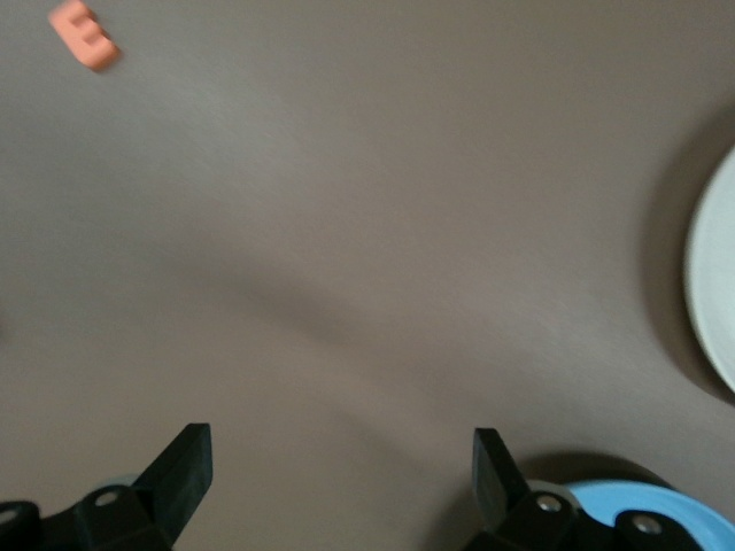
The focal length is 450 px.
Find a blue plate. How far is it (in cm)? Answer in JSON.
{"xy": [603, 498], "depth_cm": 25.4}
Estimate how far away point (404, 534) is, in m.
0.270
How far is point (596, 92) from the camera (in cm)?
25.4
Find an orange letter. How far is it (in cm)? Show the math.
Location: (72, 20)
Endpoints: (67, 47), (98, 24)
Size in the image = √((98 - 67)² + (47 - 24)²) = 39 px
Physical size ≈ 2.1 cm
Distance from the camera = focal length · physical size / size in the image = 450 · 2.1 / 39 = 24.2 cm
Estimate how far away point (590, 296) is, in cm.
26.1
